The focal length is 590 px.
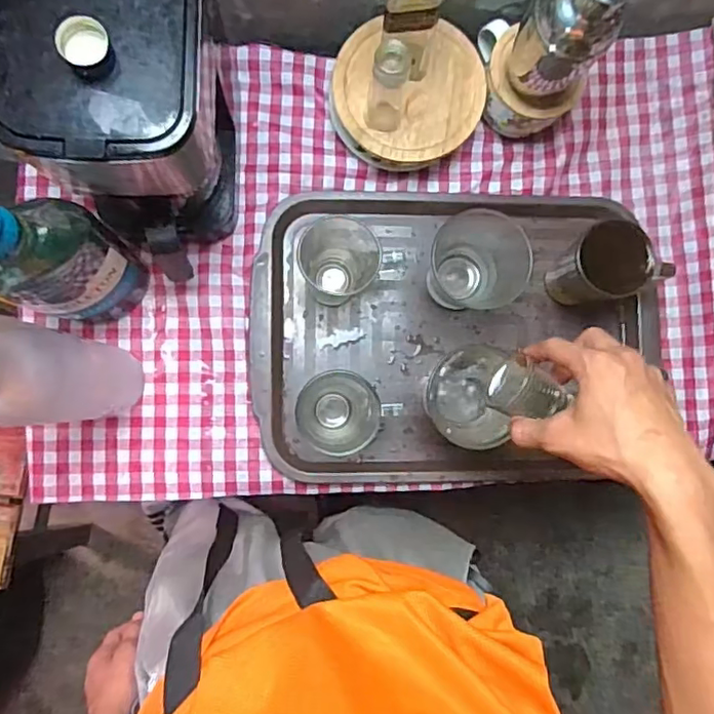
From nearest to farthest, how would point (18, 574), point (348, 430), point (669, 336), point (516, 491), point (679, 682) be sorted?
1. point (679, 682)
2. point (348, 430)
3. point (669, 336)
4. point (18, 574)
5. point (516, 491)

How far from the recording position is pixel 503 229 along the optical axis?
620 mm

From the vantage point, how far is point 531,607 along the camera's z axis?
1293 millimetres

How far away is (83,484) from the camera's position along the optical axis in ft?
1.96

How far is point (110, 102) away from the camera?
379 mm

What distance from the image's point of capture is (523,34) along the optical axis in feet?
1.75

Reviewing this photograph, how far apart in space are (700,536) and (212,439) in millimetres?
437

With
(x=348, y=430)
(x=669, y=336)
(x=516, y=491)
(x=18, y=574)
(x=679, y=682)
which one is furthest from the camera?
(x=516, y=491)

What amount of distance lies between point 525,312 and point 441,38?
0.963 ft

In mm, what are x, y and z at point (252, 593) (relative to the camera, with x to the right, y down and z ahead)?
(-82, 185, 464)

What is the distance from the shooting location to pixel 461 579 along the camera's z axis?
0.47 meters

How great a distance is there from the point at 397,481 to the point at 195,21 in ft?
1.44

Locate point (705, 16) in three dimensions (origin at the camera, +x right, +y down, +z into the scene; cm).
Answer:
(36.7, -35.8, 63.1)

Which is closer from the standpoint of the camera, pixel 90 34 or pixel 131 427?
pixel 90 34

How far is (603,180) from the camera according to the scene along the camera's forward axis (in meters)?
0.66

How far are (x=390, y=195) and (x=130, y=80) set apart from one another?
322 mm

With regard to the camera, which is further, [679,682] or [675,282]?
[675,282]

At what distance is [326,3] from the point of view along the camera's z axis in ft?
2.02

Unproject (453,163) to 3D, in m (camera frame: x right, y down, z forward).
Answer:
(0.106, -0.211, 0.650)

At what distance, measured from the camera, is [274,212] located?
62.2 centimetres

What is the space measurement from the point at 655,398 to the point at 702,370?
311mm

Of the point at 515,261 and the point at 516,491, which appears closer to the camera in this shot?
the point at 515,261

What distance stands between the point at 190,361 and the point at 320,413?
0.479 ft
